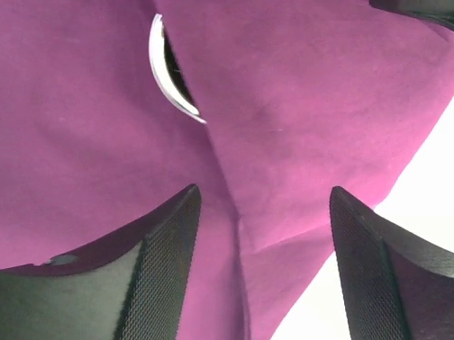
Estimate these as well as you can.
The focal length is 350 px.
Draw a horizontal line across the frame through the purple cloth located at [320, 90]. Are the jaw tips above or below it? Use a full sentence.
The jaw tips appear below the purple cloth located at [320, 90] in the frame.
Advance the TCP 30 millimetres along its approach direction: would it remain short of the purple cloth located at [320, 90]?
yes
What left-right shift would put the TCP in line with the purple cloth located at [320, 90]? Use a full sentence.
The off-center distance of the purple cloth located at [320, 90] from the gripper centerline is 2.7 centimetres right.
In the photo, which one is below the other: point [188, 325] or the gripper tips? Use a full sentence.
In the photo, point [188, 325] is below the gripper tips.
